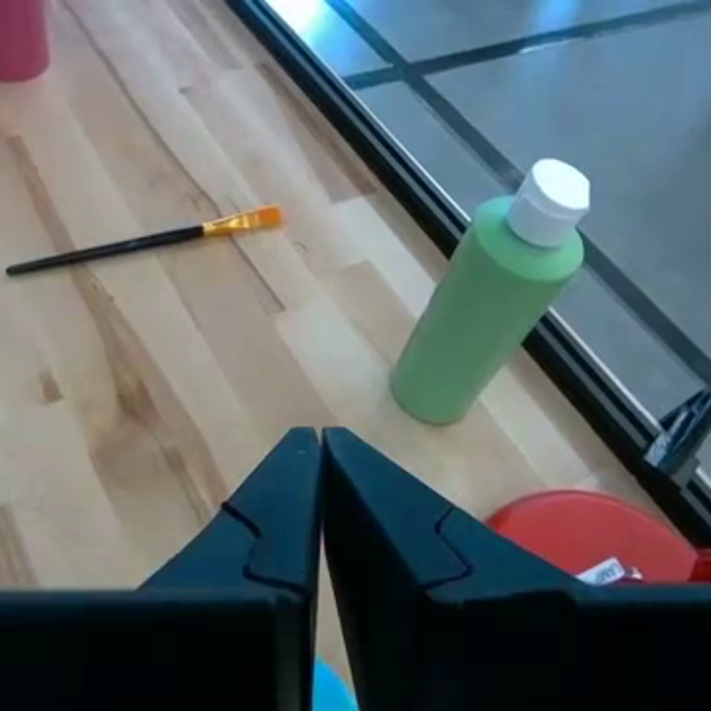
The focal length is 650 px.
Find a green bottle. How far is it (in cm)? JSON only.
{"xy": [518, 255], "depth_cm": 26.7}
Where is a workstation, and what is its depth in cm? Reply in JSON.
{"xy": [48, 411], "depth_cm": 35.1}
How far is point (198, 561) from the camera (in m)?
0.063
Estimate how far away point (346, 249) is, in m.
0.444
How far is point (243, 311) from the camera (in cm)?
40.4
